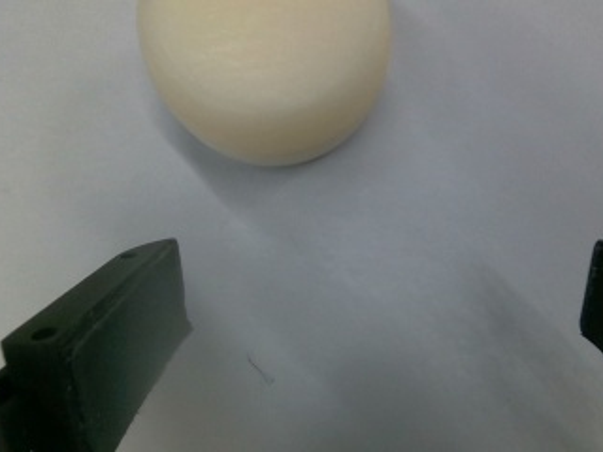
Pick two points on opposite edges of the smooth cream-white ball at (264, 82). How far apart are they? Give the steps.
Real size: about 5.7 cm
Edge pixels: (155, 82), (383, 82)
Size in the image = 383 - 155 = 228 px
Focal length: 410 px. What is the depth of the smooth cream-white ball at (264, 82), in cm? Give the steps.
Depth = focal length * real size / size in the image = 410 * 5.7 / 228 = 10.2 cm
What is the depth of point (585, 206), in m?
0.130
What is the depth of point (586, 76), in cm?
13.9
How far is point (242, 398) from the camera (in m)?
0.117
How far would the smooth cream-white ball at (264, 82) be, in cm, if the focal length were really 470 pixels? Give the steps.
Depth = focal length * real size / size in the image = 470 * 5.7 / 228 = 11.8 cm
